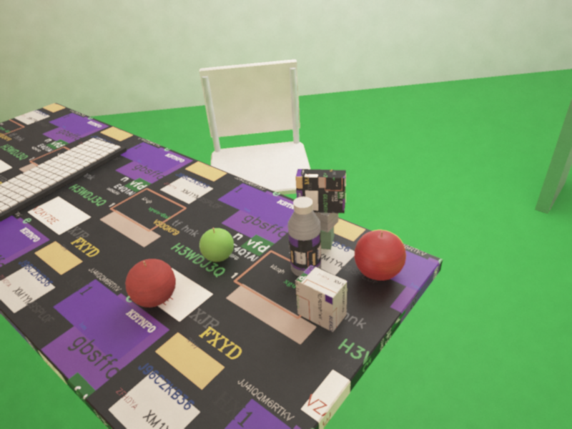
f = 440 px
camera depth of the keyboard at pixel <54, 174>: 1057 millimeters
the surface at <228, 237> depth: 776 millimeters
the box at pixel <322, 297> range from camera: 626 millimeters
